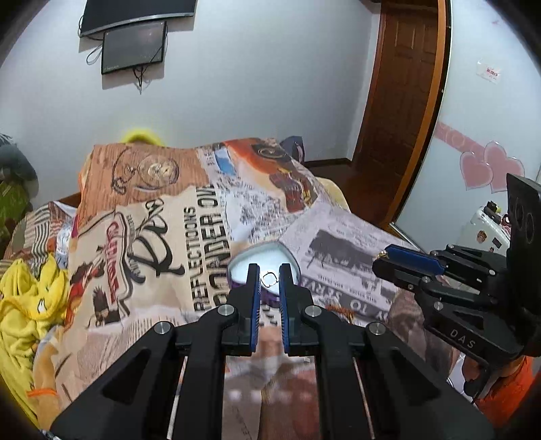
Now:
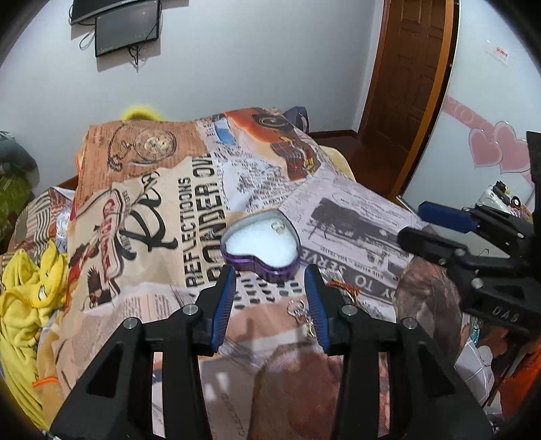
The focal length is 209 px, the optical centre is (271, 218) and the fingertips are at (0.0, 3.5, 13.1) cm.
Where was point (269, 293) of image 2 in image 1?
[272, 317]
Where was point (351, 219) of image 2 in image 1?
[346, 249]
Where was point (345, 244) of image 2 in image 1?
[340, 272]
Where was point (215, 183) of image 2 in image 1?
[218, 214]
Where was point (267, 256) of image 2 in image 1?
[270, 284]
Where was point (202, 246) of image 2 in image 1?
[208, 274]
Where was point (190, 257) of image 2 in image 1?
[197, 284]
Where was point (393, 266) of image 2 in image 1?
[385, 291]
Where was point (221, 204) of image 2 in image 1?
[225, 235]
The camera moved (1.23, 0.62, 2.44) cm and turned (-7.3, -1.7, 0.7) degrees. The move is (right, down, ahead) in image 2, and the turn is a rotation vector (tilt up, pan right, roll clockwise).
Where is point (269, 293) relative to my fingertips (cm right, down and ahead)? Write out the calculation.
Match in image 1: (272, 317)
Lens distortion: small
Corrected for the turn = (272, 317) rotated by (7.3, 1.7, -0.7) degrees = (279, 286)
Parallax in x = 279 - 269 = 10 px
Pixels from centre = 279 - 271 = 8 px
Depth = (focal length * move right - pixels from centre * move ahead) / parallax = (209 * 1.23 - 8 * 2.44) / 10 = (257.07 - 19.52) / 10 = 237.55 / 10 = 23.8 cm
Right of the camera: about -0.2 cm
Down from the camera: about 9.0 cm
From the fingertips = (right, down, depth) - fingertips = (-0.2, 9.0, 23.8) - (0.0, 3.5, 13.1) = (-0.2, 5.5, 10.7) cm
Between the fingers? no
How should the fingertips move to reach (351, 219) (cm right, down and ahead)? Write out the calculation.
Match in image 1: (346, 249)
Lens distortion: small
Corrected for the turn = (346, 249) rotated by (7.3, 1.7, -0.7) degrees = (352, 221)
Parallax in y = 221 - 219 = 2 px, too small to triangulate
Depth by eye: about 32.1 cm
Right of the camera: about 13.0 cm
Down from the camera: about 0.2 cm
From the fingertips = (right, down, depth) - fingertips = (13.0, 0.2, 32.1) - (0.0, 3.5, 13.1) = (13.0, -3.3, 19.0) cm
Between the fingers? no
